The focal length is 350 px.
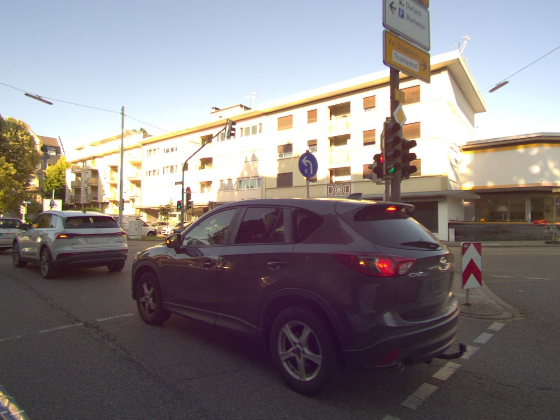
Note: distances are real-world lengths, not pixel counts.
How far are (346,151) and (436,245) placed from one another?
29.7 m

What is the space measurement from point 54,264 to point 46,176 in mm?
76212

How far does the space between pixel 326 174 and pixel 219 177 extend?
45.6 feet

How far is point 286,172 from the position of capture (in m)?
33.9

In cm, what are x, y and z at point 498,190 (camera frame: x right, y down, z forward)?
(1653, -141, 2713)

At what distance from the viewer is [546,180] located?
25792 mm

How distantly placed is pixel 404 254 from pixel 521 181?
2924 cm

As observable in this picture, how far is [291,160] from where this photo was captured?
33899mm

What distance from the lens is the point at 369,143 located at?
2908 centimetres

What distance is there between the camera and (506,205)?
32.8 metres

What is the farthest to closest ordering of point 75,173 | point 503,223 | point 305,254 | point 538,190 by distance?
1. point 75,173
2. point 503,223
3. point 538,190
4. point 305,254

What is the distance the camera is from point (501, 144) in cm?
2672

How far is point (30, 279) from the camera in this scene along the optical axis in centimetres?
862

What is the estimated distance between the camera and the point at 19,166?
149ft

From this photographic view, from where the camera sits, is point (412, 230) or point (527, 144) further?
point (527, 144)

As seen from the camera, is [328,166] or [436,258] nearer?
[436,258]

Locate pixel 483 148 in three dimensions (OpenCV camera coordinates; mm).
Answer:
(15673, -4603, 27683)

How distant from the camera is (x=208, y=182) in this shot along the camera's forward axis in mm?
40421

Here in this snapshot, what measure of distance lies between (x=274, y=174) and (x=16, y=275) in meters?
27.0

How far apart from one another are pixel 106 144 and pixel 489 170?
55.8 metres

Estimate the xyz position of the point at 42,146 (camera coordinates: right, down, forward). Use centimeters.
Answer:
(-5366, -1398, 7672)

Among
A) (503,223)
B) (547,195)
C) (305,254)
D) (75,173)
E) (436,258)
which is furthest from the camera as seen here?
(75,173)

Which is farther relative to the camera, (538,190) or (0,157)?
(0,157)
